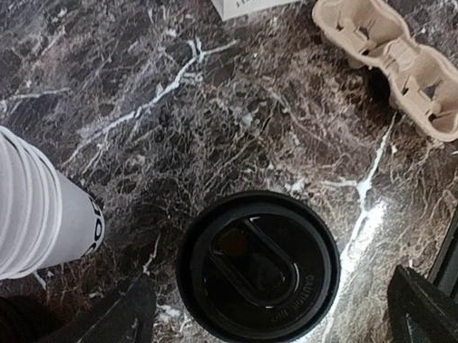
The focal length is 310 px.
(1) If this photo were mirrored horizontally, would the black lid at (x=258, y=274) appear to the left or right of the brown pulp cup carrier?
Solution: Right
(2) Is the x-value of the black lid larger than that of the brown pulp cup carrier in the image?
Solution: No
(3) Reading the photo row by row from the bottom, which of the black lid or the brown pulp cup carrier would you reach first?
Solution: The black lid
